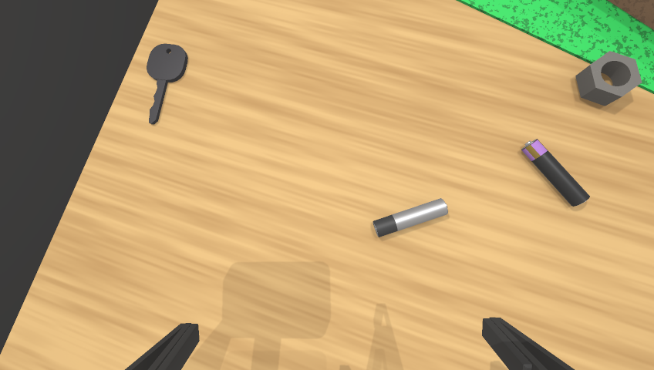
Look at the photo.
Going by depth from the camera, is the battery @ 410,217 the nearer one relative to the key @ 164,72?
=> Yes.
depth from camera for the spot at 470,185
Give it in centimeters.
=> The spot at 470,185 sits about 20.5 centimeters away.
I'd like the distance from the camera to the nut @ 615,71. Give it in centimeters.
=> I'd estimate 20.1 centimeters.
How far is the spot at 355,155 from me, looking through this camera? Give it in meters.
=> Approximately 0.215 meters.
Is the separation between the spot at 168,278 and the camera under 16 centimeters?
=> No.
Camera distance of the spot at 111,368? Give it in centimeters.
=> 20.5 centimeters.
